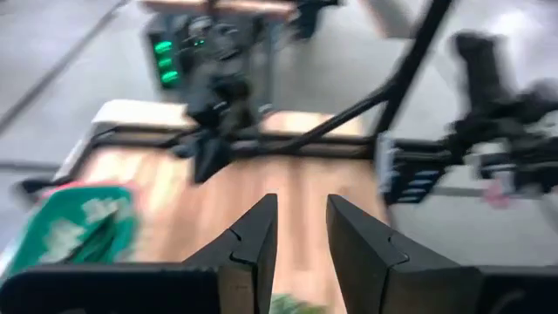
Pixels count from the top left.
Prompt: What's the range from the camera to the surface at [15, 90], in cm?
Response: 219.7

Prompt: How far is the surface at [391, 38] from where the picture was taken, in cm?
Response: 334.0

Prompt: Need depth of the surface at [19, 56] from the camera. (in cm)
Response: 249.8

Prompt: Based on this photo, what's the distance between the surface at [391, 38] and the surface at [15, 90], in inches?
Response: 145.8

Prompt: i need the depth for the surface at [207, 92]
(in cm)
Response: 51.3

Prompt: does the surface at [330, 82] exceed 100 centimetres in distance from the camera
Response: Yes

